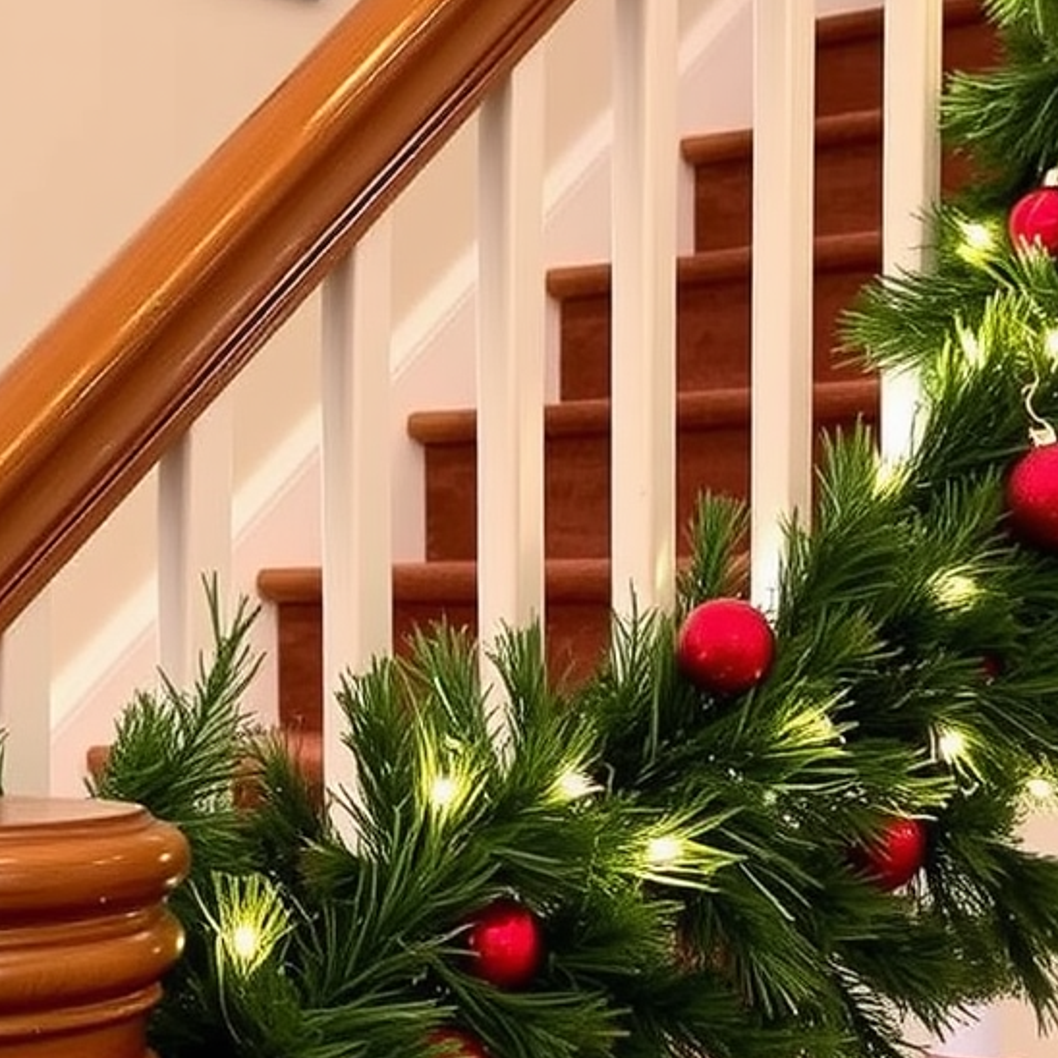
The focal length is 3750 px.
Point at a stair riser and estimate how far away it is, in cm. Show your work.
Position in the image: (578, 489)
Edges: (425, 512), (821, 437)
Size in the image = √((821 − 425)² + (512 − 437)²) = 403 px
Real size ≈ 31.8 cm
Distance = focal length × real size ÷ size in the image = 3750 × 31.8 ÷ 403 = 295.9 cm
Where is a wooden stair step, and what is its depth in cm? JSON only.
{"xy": [696, 460], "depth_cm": 279.5}
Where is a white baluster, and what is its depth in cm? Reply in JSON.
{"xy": [647, 558], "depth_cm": 196.9}
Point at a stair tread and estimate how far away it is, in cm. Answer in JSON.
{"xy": [865, 400], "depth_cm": 247.9}
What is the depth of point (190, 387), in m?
1.800
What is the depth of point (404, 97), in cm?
185.0
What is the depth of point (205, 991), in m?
1.696
